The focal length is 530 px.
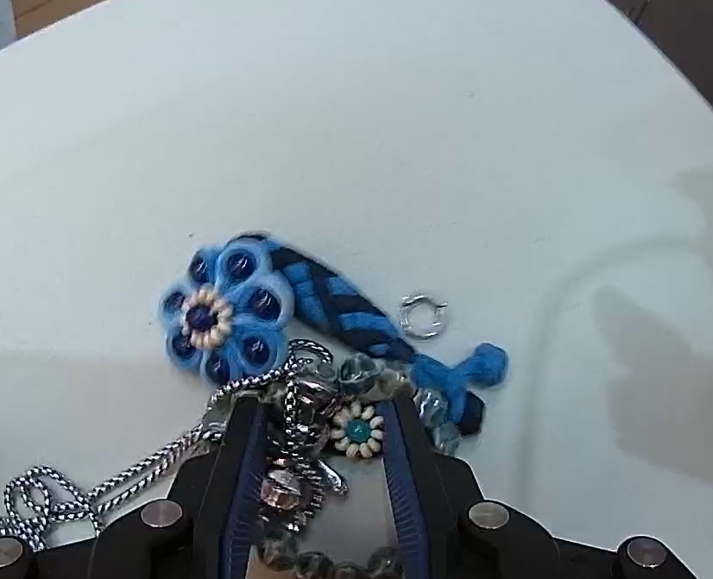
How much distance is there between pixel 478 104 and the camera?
0.176 metres

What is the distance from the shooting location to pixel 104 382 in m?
0.132

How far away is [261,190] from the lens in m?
0.157

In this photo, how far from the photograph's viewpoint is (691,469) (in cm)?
13.2

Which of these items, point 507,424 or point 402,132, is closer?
point 507,424

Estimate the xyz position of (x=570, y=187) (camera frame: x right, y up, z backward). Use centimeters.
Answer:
(7.2, 3.3, -16.5)

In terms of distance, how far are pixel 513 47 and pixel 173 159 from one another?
0.445 ft

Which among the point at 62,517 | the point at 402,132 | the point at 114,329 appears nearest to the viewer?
the point at 62,517

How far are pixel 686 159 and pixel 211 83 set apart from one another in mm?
181

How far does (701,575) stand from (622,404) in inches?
2.50

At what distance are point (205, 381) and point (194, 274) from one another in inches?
1.11

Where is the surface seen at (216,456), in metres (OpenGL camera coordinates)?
(-0.026, -0.031, -0.093)

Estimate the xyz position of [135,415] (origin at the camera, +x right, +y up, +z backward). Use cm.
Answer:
(-5.8, -3.4, -12.9)

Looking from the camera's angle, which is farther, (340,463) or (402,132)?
(402,132)

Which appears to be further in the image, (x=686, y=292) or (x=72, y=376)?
(x=686, y=292)

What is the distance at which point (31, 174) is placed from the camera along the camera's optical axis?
0.153 meters

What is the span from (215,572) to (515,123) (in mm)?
163

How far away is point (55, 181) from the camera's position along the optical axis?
0.153 m

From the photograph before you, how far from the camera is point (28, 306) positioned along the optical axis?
0.137 metres

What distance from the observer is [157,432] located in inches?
5.05

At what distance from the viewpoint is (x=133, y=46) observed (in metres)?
0.178

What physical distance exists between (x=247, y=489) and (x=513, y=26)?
0.196 metres

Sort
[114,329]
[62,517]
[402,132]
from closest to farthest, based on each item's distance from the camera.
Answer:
1. [62,517]
2. [114,329]
3. [402,132]
